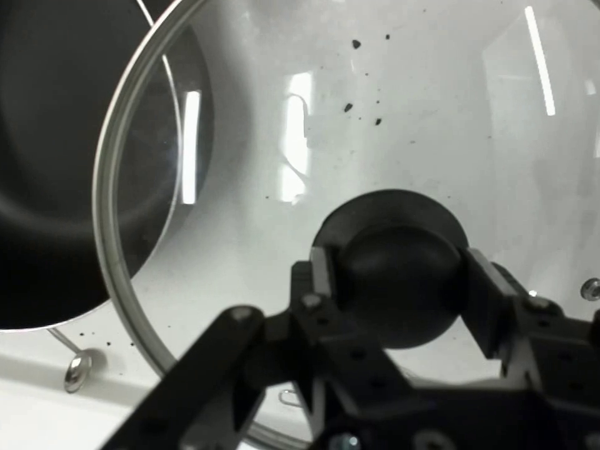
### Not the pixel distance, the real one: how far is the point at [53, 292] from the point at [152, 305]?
3.4 inches

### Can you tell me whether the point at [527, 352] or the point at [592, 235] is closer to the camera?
The point at [527, 352]

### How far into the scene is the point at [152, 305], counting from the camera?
15.5 inches

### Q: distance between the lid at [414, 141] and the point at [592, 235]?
5.8 inches

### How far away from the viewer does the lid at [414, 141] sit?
12.8 inches

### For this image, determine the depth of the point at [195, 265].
14.8 inches

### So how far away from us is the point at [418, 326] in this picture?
5.9 inches

